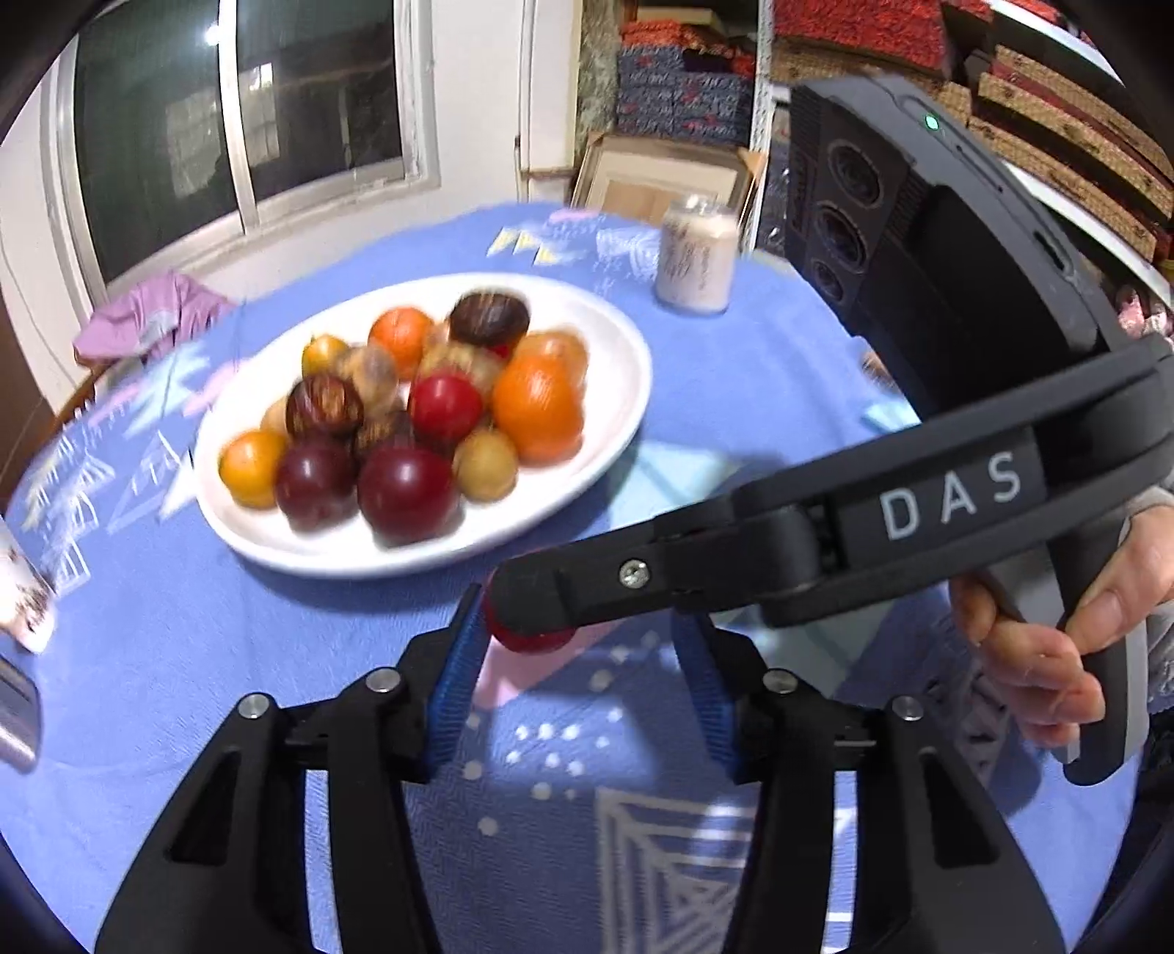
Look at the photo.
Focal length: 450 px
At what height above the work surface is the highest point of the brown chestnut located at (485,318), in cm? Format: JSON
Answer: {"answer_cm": 6}
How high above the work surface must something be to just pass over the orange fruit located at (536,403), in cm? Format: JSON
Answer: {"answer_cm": 5}
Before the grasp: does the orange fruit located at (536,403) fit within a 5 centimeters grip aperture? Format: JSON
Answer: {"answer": true}
